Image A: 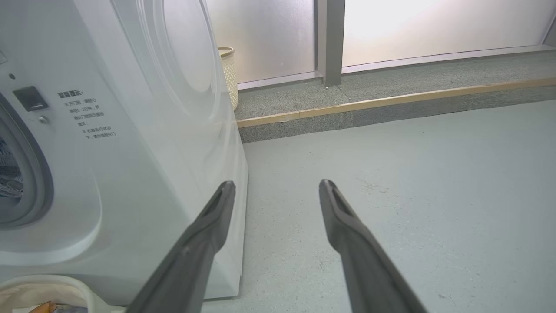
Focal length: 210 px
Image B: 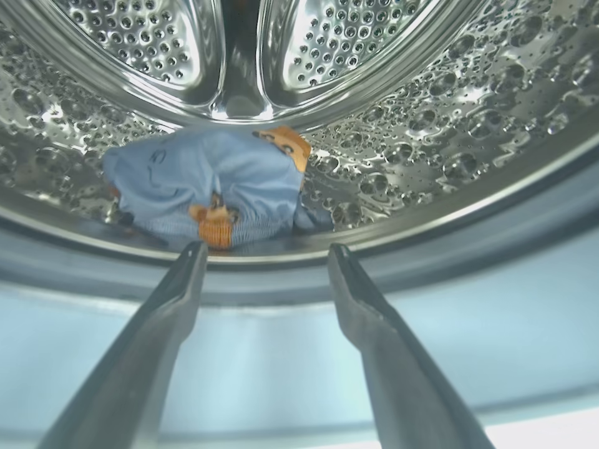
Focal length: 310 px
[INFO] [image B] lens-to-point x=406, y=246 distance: 15.0 cm
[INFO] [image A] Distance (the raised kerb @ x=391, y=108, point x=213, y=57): 80.9 cm
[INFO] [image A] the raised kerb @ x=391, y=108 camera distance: 96.2 cm
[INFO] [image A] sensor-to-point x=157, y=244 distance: 31.1 cm
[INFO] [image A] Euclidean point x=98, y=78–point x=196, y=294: 19.5 cm
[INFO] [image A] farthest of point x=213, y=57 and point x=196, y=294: Point x=213, y=57
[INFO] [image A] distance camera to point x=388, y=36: 108.9 cm
